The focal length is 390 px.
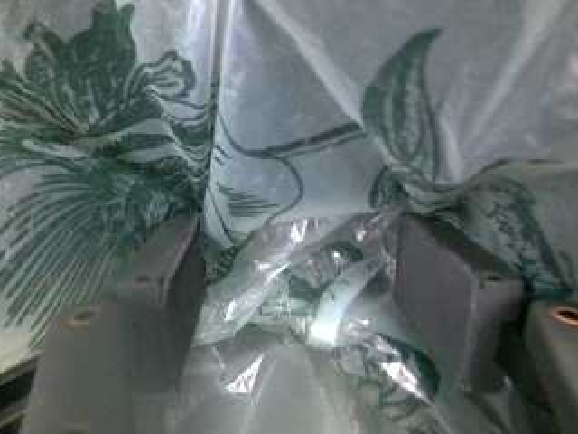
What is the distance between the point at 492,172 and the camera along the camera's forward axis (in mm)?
72

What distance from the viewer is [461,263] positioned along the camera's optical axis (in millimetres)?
75

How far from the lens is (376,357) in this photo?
97 millimetres

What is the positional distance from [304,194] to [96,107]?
0.203 feet

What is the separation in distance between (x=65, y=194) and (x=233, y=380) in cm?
7.0

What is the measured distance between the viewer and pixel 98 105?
0.102 m

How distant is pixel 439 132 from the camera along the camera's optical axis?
69 millimetres

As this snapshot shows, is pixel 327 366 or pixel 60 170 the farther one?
pixel 327 366

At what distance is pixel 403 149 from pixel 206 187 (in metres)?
0.043

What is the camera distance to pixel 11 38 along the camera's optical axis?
0.243 ft

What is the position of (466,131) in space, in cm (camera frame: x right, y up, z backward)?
(3.0, 1.4, -6.7)

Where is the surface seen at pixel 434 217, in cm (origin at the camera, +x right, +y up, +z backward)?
(3.3, 0.0, -9.2)

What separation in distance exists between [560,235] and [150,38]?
8.4 cm

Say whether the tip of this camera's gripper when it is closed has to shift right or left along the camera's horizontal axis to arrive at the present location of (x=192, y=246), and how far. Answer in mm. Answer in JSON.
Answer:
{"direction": "left", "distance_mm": 24}

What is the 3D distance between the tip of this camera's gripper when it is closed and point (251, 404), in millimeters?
51

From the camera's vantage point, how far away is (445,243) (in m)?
0.082

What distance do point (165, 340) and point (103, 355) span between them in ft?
0.053

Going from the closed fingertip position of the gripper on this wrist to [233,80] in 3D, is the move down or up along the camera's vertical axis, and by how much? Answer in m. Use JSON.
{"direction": "up", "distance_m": 0.031}

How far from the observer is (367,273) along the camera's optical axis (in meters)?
0.103

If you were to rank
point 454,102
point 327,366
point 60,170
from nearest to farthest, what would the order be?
1. point 454,102
2. point 60,170
3. point 327,366

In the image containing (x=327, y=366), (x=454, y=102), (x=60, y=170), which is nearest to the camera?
(x=454, y=102)

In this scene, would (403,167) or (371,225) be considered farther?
(371,225)

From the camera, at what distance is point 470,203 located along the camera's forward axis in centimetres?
8.5

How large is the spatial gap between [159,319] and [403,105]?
2.25 inches

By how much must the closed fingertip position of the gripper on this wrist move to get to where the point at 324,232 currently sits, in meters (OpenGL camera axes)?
(0.006, 0.002, 0.017)

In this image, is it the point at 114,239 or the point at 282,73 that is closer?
the point at 282,73

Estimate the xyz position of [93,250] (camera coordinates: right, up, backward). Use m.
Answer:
(-0.047, -0.008, -0.091)
